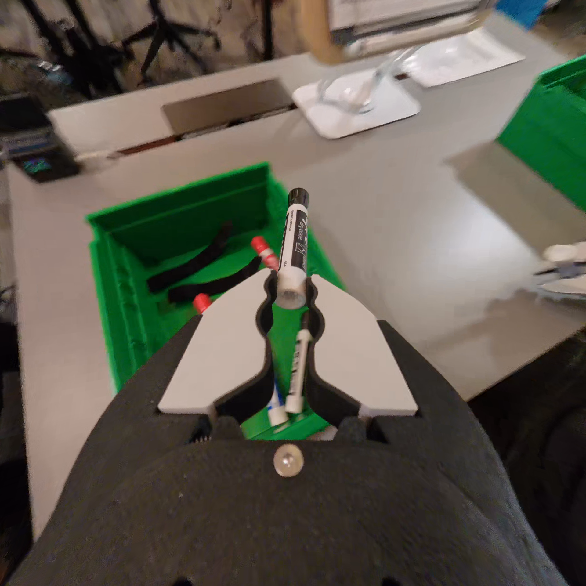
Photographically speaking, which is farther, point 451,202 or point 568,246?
point 451,202

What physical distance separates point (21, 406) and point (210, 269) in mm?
312

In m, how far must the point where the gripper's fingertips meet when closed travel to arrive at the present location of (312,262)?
0.135

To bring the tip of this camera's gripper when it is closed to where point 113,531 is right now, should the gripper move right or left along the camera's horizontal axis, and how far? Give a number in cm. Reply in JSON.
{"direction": "left", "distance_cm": 2.8}

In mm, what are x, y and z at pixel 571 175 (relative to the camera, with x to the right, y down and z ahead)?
(462, -195, 408)

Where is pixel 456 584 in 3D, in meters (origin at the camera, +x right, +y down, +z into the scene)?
(0.024, 0.043, 0.036)

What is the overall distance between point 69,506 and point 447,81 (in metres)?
0.813

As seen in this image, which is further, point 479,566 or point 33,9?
point 33,9

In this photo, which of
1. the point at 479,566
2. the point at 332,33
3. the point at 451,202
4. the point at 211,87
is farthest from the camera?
the point at 211,87

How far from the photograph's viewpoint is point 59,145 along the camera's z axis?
1.222ft

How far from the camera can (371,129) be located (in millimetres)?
483

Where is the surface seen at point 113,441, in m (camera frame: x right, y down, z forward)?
(-0.041, 0.034, 0.057)

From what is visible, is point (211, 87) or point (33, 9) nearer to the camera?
point (211, 87)

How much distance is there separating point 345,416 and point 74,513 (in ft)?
0.196

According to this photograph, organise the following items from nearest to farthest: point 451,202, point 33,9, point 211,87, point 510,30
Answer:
point 451,202 < point 211,87 < point 510,30 < point 33,9

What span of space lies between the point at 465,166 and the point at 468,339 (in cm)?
33.0

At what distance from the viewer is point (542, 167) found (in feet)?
1.435

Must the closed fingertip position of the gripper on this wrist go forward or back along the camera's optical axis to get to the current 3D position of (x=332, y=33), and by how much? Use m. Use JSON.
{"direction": "forward", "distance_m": 0.174}

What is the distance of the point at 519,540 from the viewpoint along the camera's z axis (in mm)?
43

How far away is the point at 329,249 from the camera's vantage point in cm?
37.5

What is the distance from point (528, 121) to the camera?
422 millimetres

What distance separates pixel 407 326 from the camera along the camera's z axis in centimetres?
33.3

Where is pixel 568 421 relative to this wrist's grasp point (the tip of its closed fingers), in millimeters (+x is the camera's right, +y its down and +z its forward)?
(362, 177, 177)

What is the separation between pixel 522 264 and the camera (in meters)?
0.375

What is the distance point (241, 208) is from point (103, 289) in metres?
0.188

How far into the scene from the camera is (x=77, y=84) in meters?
1.531
